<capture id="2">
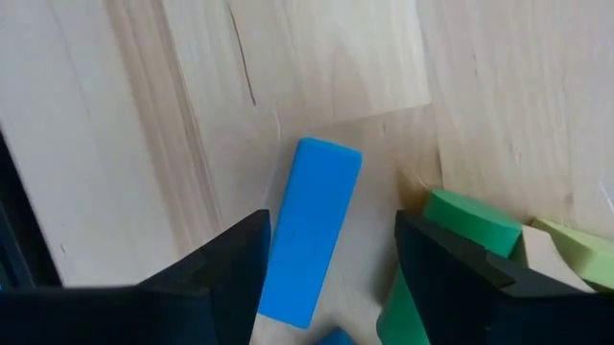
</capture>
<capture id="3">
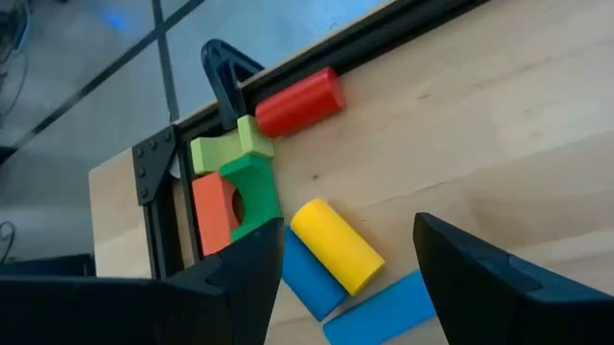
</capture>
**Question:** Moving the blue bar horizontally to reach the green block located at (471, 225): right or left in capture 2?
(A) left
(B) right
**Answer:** B

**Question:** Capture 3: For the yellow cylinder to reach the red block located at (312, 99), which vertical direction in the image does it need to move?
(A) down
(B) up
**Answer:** B

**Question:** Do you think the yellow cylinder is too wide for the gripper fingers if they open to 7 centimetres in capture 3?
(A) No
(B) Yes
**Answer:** A

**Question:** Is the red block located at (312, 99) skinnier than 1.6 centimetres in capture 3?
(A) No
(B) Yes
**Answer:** A

